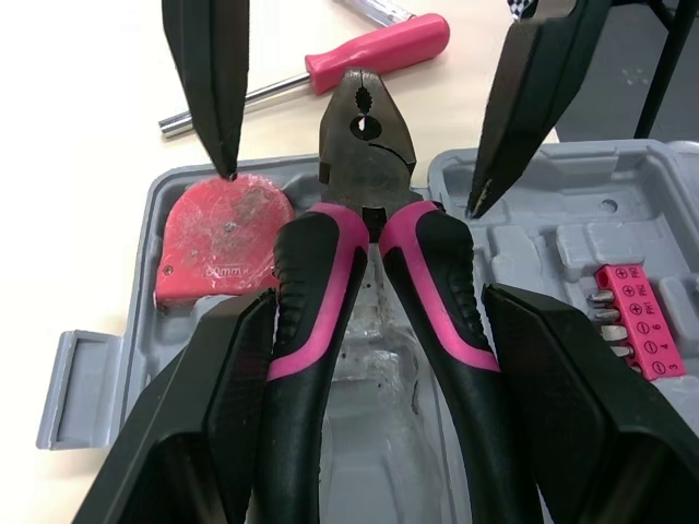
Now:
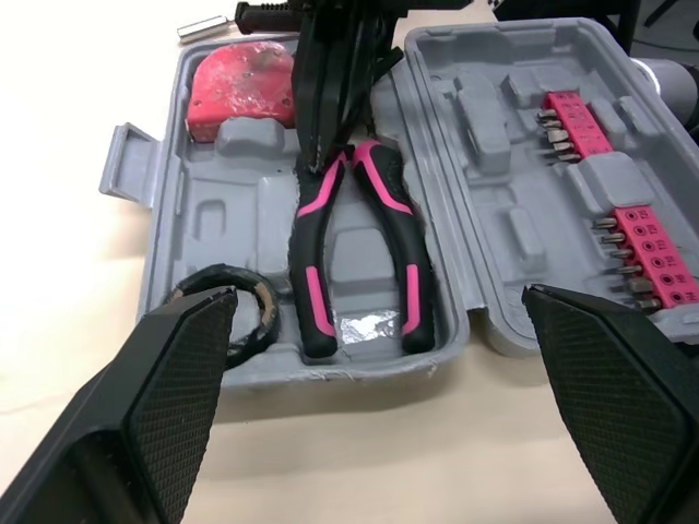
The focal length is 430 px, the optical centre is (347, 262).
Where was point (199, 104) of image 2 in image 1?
[170, 271]
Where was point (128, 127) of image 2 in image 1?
[76, 336]
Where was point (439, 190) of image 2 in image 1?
hidden
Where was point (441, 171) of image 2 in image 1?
hidden
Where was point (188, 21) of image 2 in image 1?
[170, 104]
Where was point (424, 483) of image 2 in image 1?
out of view
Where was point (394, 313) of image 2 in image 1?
out of view
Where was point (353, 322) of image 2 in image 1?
out of view
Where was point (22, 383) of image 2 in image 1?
out of view
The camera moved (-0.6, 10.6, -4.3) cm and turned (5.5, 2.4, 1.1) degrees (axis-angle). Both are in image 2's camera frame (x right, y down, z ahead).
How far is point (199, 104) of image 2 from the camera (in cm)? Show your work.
In image 1: (170, 271)
Lens distortion: small
Corrected for the turn = (170, 271) rotated by (-5.5, -2.4, -1.1) degrees = (148, 317)
Shift in y = 317 − 104 = 213 px
Pixels from centre = 317 − 262 = 55 px
Depth = (focal length × move down − pixels from centre × move ahead) ÷ shift = (430 × 10.6 − 55 × (-4.3)) ÷ 213 = (4558 − (-236.5)) ÷ 213 = 4794.5 ÷ 213 = 22.5 cm
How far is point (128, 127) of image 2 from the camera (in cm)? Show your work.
In image 1: (76, 336)
Lens distortion: small
Corrected for the turn = (76, 336) rotated by (-5.5, -2.4, -1.1) degrees = (46, 388)
Shift in y = 388 − 127 = 261 px
Pixels from centre = 388 − 262 = 126 px
Depth = (focal length × move down − pixels from centre × move ahead) ÷ shift = (430 × 10.6 − 126 × (-4.3)) ÷ 261 = (4558 − (-541.8)) ÷ 261 = 5099.8 ÷ 261 = 19.5 cm
